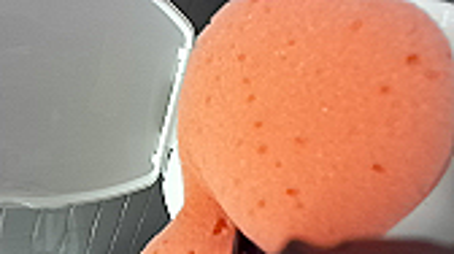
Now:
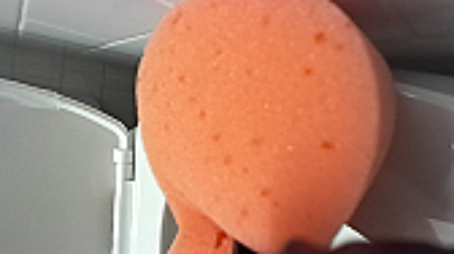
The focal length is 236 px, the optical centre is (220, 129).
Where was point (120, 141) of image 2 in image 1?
[185, 41]
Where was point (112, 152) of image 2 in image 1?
[177, 51]
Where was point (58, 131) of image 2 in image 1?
[142, 18]
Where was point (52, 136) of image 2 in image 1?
[138, 21]
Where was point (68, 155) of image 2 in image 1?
[146, 41]
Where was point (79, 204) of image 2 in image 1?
[146, 84]
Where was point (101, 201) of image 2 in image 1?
[161, 87]
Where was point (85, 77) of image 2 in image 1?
out of view
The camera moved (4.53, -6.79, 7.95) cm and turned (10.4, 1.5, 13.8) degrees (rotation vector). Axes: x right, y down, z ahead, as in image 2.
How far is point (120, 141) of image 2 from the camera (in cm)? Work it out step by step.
In image 1: (185, 41)
Lens distortion: small
Without the rotation = (185, 41) rotated by (-10.4, -1.5, -13.8) degrees = (166, 97)
Disparity in x = 166 − 120 = 46 px
Pixels from centre = 166 − 220 = -54 px
Depth = (focal length × move right − pixels from centre × move ahead) / disparity = (236 × 4.53 − (-54) × 7.95) / 46 = (1069.08 − (-429.3)) / 46 = 1498.38 / 46 = 32.6 cm
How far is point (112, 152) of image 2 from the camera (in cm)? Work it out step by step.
In image 1: (177, 51)
Lens distortion: small
Without the rotation = (177, 51) rotated by (-10.4, -1.5, -13.8) degrees = (161, 108)
Disparity in x = 161 − 112 = 49 px
Pixels from centre = 161 − 220 = -59 px
Depth = (focal length × move right − pixels from centre × move ahead) / disparity = (236 × 4.53 − (-59) × 7.95) / 49 = (1069.08 − (-469.05)) / 49 = 1538.13 / 49 = 31.4 cm
